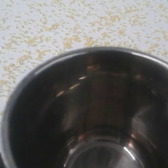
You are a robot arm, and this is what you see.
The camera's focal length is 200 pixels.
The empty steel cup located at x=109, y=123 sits 1.7cm from the gripper's fingertips.
